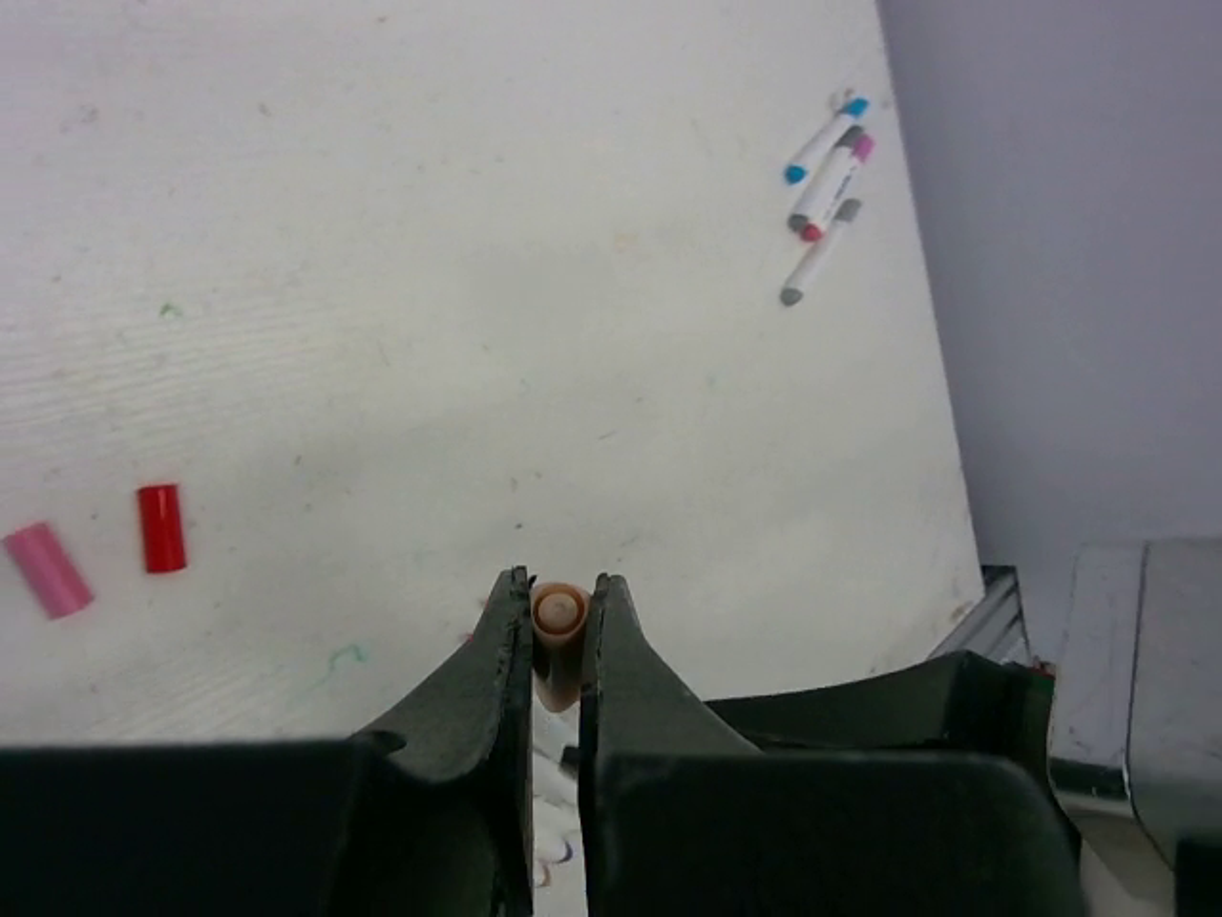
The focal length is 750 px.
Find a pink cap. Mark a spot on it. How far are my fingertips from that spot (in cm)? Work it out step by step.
Where the fingertips would meet: at (581, 587), depth ≈ 14.8 cm
Pink cap: at (35, 549), depth ≈ 23.3 cm
Ahead = object depth - fingertip depth = 23.3 - 14.8 = 8.5 cm
Right of the fingertips ≈ -17.8 cm
Down from the fingertips ≈ 0.2 cm
Distance = sqrt(ahead^2 + right^2 + down^2) = sqrt(8.5^2 + (-17.8)^2 + 0.2^2) = 19.7 cm
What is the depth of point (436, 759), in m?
0.069
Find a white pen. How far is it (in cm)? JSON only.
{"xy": [799, 281], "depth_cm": 51.7}
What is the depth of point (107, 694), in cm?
24.8
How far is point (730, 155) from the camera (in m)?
0.474
